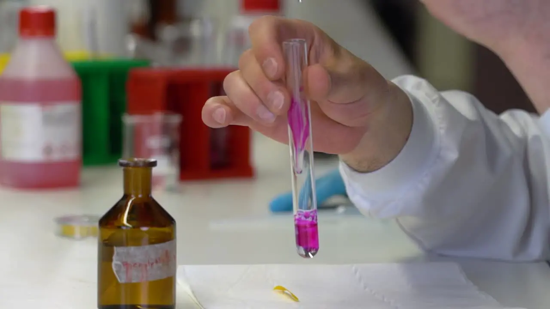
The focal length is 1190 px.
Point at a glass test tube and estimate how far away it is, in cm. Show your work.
Pixel: (300, 151)
Edge pixels: (294, 39), (307, 256)
Size in the image = sqrt((307 - 294)^2 + (256 - 39)^2) = 217 px
True size: about 14.7 cm
Depth = focal length * true size / size in the image = 1190 * 14.7 / 217 = 80.6 cm
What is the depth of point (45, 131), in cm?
117.6
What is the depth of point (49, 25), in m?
1.212
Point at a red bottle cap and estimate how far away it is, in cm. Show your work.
Pixel: (37, 22)
Edge pixels: (19, 23), (55, 20)
Size in the image = sqrt((55 - 19)^2 + (23 - 20)^2) = 36 px
True size: about 3.7 cm
Depth = focal length * true size / size in the image = 1190 * 3.7 / 36 = 122.3 cm
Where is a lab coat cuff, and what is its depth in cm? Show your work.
Pixel: (401, 162)
Edge pixels: (362, 198), (433, 119)
Size in the image = sqrt((433 - 362)^2 + (198 - 119)^2) = 106 px
True size: about 8.0 cm
Depth = focal length * true size / size in the image = 1190 * 8.0 / 106 = 89.8 cm
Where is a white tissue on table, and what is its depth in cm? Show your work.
Pixel: (336, 286)
Edge pixels: (178, 280), (501, 306)
Size in the image = sqrt((501 - 178)^2 + (306 - 280)^2) = 324 px
True size: about 23.0 cm
Depth = focal length * true size / size in the image = 1190 * 23.0 / 324 = 84.5 cm
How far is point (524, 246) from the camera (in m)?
0.947
